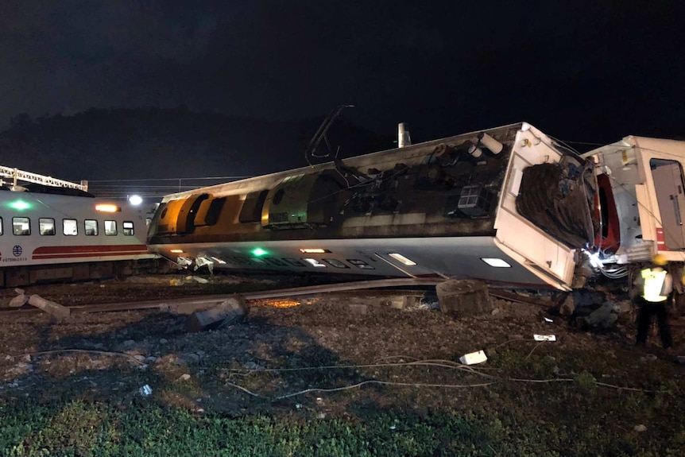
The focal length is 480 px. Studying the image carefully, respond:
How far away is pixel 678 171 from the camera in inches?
370

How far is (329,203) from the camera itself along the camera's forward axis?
10703mm

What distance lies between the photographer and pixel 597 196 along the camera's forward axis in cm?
891

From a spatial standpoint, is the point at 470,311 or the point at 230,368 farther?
the point at 470,311

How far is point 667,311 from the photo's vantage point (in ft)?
24.9

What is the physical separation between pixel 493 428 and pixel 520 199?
183 inches

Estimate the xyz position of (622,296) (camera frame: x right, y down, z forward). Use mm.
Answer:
(5714, 1394, 9852)

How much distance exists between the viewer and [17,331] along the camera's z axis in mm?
8344

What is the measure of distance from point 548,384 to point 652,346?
9.92ft

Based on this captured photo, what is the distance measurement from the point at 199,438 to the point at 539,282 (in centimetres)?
643

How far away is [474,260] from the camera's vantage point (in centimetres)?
848

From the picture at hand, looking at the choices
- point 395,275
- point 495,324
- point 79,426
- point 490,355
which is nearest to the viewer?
point 79,426

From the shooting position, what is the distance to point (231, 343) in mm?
7320

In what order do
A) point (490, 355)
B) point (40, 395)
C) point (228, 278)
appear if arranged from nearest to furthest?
point (40, 395) → point (490, 355) → point (228, 278)

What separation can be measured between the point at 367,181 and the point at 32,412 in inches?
285

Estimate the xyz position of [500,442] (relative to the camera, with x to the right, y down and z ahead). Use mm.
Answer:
(1357, 1840, 4156)

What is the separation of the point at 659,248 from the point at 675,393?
13.7 ft

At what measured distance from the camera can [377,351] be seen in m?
6.89

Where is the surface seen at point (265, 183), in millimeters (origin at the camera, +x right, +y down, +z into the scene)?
(-2196, -1274, 13828)

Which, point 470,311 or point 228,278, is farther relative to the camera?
point 228,278

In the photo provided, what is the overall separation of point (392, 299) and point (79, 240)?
1288 cm

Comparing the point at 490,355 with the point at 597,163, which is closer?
the point at 490,355

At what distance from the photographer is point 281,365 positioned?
625cm
